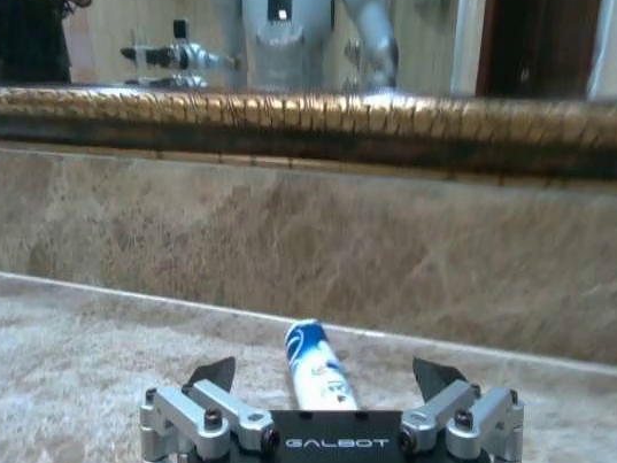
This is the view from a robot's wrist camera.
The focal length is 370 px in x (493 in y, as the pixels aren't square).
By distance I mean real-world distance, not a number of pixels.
### Please compute the straight-line distance between the spot at pixel (470,402) and the spot at pixel (176,369). Answer in a sentence.
As the crow flies, the spot at pixel (470,402) to the spot at pixel (176,369) is 10 inches.

### distance from camera to the spot at pixel (531,206)? Answer in a sentence.
The spot at pixel (531,206) has a depth from the camera of 13 inches.

### How far is the spot at pixel (470,402) from where the picture was taken? Answer in a sentence.
Measured from the camera, the spot at pixel (470,402) is 6 inches away.

### If I drew a straight line from the spot at pixel (48,46) to the spot at pixel (399,260), how long would it be? Answer in a sentence.
The vector from the spot at pixel (48,46) to the spot at pixel (399,260) has a length of 64 inches.

### What's the z-distance of the spot at pixel (132,438) from the camera? Answer in a sentence.
The spot at pixel (132,438) lies at roughly 10 inches from the camera.

### Between the spot at pixel (48,46) and the spot at pixel (545,248), what's closest to the camera? Answer in a sentence.
Comparing the spot at pixel (48,46) and the spot at pixel (545,248), the smaller distance from the camera belongs to the spot at pixel (545,248).

### is the camera less than 6 inches away from the spot at pixel (399,260)
Return a boolean.
false

### Quick one: depth of the spot at pixel (176,369)? Answer in a sentence.
The spot at pixel (176,369) is at a depth of 13 inches.

